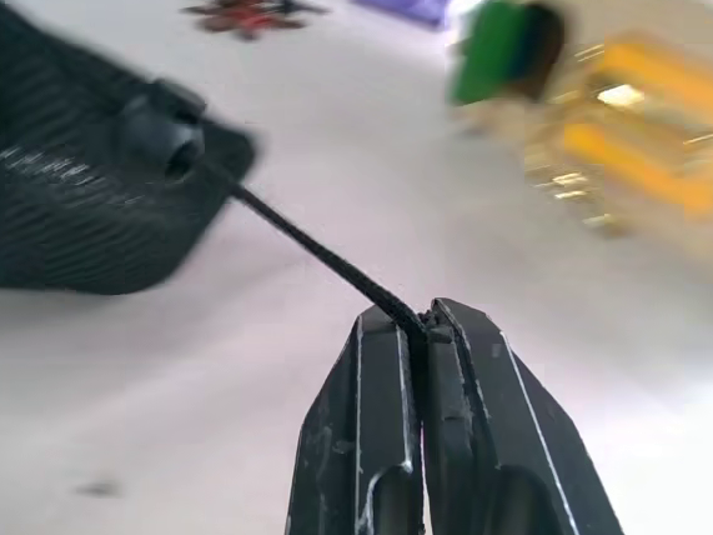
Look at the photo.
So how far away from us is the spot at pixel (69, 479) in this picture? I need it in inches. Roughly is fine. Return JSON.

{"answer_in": 5}

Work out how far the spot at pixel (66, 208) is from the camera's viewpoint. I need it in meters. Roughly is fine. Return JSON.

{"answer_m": 0.15}

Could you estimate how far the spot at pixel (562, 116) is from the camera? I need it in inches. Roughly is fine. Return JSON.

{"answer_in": 12}

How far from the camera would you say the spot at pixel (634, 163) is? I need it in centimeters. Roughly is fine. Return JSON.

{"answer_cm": 29}

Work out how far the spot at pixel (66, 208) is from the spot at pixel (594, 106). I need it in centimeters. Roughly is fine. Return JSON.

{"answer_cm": 29}

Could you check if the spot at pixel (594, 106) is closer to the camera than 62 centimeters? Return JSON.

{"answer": true}

